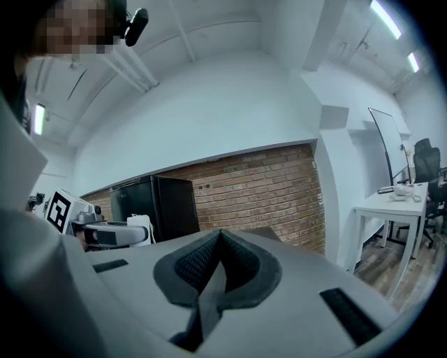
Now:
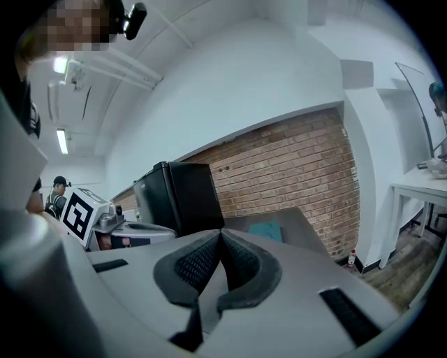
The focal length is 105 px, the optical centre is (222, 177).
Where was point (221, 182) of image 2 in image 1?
[200, 199]
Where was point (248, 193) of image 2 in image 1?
[226, 212]
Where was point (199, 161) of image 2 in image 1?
[179, 175]
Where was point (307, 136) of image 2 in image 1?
[282, 166]
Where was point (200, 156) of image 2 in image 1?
[182, 171]
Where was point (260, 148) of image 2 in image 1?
[240, 172]
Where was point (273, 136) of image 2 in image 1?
[252, 163]
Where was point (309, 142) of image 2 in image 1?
[283, 171]
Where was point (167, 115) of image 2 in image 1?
[155, 123]
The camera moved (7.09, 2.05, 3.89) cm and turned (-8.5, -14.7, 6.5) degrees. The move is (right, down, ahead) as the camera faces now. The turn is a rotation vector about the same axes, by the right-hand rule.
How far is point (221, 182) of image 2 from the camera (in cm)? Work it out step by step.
In image 1: (200, 199)
Lens distortion: small
With the camera's turn undone = (200, 199) rotated by (8.5, 14.7, -6.5) degrees = (229, 184)
Disparity in x = 229 - 221 = 8 px, too small to triangulate
Depth by eye ≈ 96.5 cm
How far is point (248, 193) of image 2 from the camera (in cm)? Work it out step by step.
In image 1: (226, 212)
Lens distortion: small
With the camera's turn undone = (226, 212) rotated by (8.5, 14.7, -6.5) degrees = (256, 194)
Disparity in x = 256 - 248 = 8 px, too small to triangulate
Depth by eye ≈ 86.6 cm
